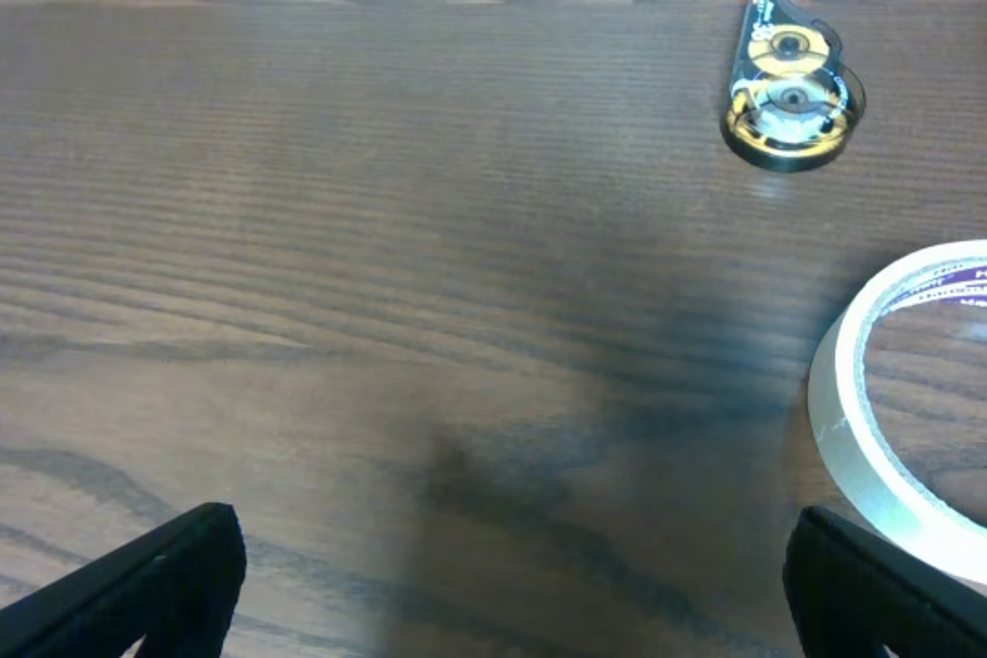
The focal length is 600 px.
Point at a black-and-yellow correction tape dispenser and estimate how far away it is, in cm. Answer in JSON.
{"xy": [799, 97], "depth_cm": 21.2}
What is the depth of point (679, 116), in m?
0.232
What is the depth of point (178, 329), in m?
0.219
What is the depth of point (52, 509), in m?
0.194
